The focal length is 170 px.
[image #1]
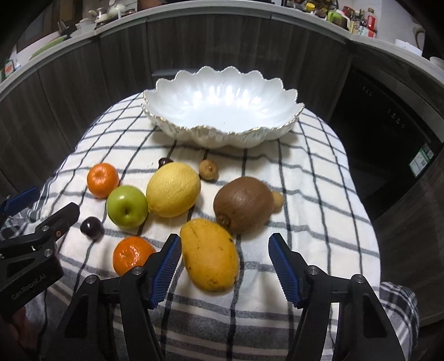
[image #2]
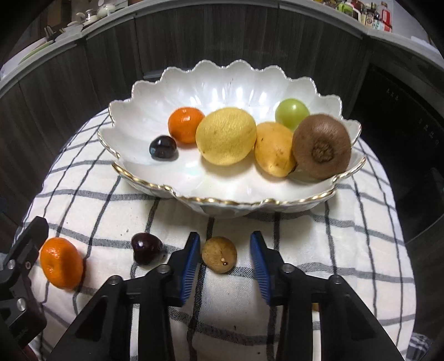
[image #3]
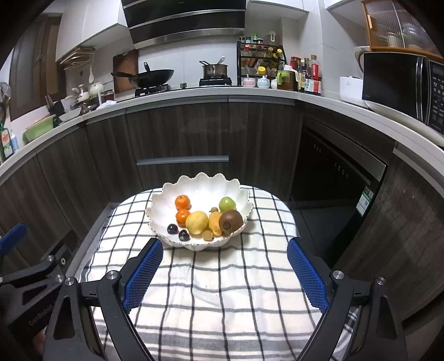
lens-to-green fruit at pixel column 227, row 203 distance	46.5 centimetres
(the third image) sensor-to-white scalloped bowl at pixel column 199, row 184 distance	56.0 centimetres
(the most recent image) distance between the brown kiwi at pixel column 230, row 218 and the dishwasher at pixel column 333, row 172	46.0 centimetres
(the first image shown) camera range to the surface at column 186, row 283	14.6 centimetres
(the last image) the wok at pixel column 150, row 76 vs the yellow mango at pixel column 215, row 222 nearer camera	The yellow mango
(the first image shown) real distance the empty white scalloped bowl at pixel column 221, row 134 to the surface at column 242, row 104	20.5 centimetres
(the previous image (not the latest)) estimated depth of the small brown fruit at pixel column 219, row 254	11.0 centimetres
